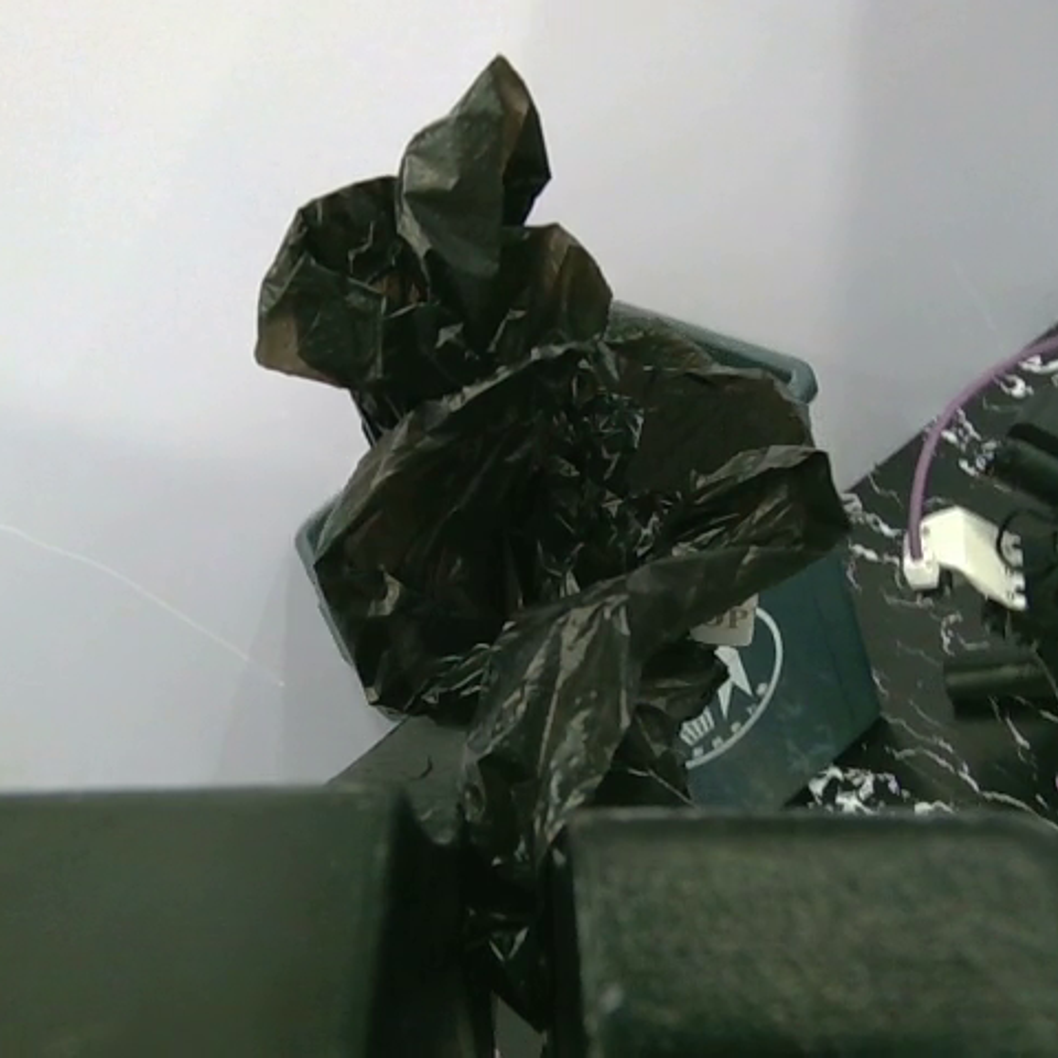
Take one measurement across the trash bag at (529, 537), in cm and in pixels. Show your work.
Real span: about 6.7 cm
Endpoints: (336, 620), (804, 420)
Apparent span = sqrt((804 - 336)^2 + (620 - 420)^2) = 509 px
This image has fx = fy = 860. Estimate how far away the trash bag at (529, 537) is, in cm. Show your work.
Distance from the camera = focal length * real span / apparent span = 860 * 6.7 / 509 = 11.3 cm
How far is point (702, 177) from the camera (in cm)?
70.2
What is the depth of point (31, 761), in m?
0.668
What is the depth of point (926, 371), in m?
0.892
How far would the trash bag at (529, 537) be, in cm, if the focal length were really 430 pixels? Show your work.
Distance from the camera = focal length * real span / apparent span = 430 * 6.7 / 509 = 5.7 cm
